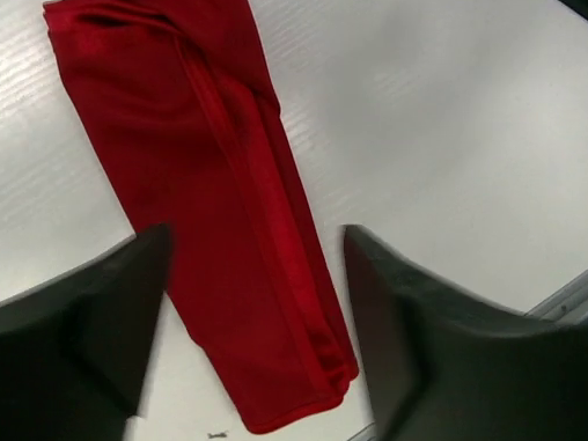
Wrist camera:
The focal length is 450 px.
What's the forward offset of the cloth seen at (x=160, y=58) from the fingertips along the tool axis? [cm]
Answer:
roughly 7.9 cm
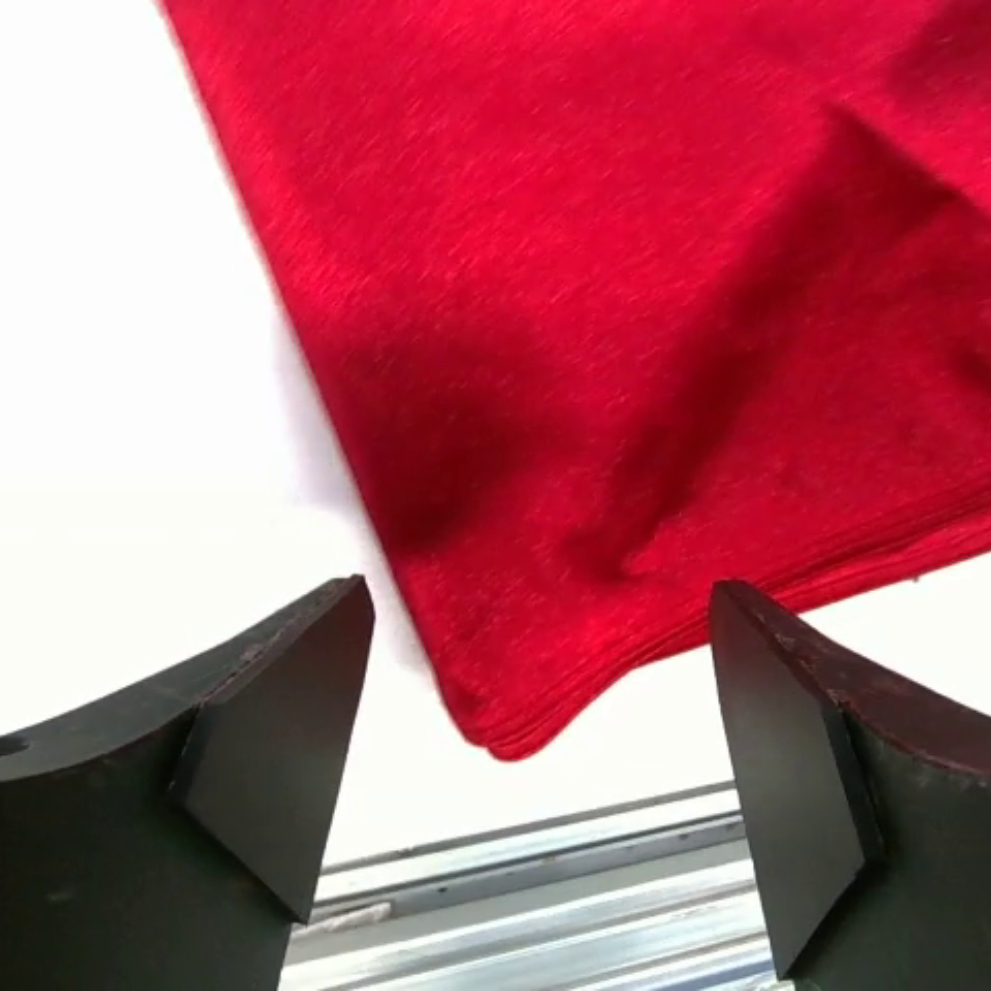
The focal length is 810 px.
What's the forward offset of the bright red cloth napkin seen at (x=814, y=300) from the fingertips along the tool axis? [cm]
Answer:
roughly 7.4 cm
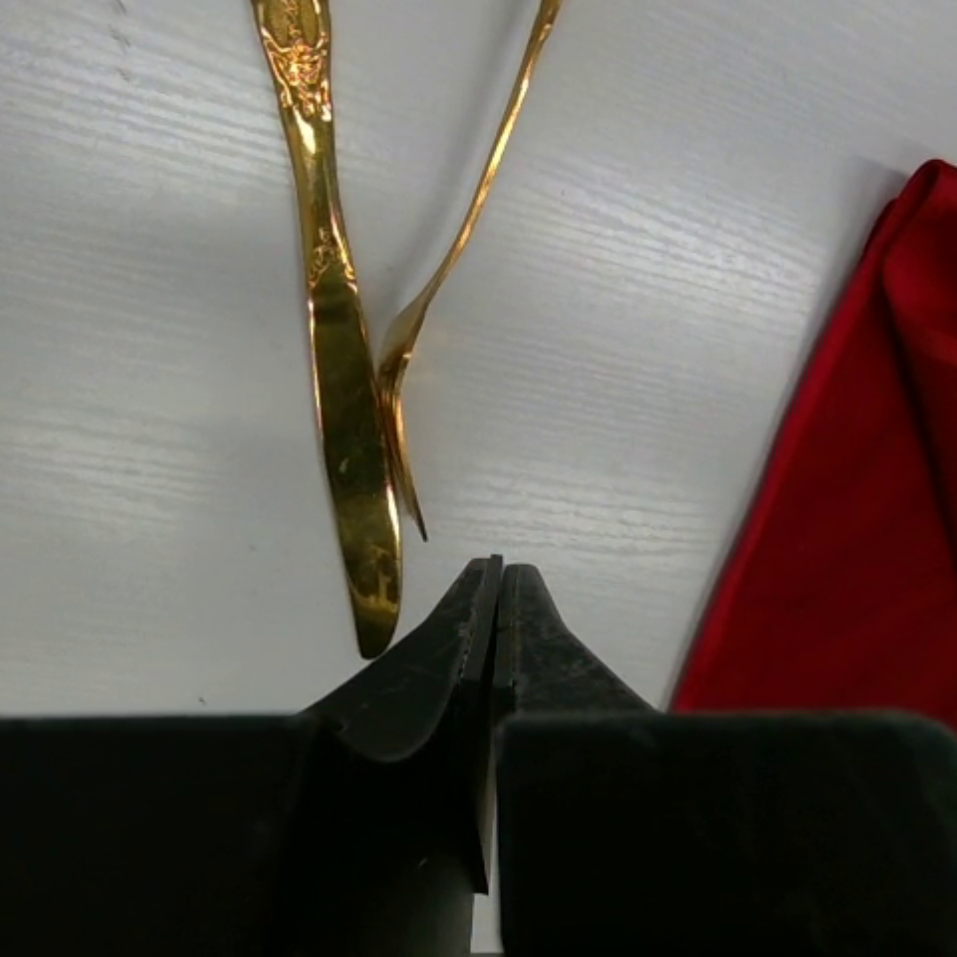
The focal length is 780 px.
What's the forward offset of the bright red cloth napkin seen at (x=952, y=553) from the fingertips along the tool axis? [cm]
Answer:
roughly 9.5 cm
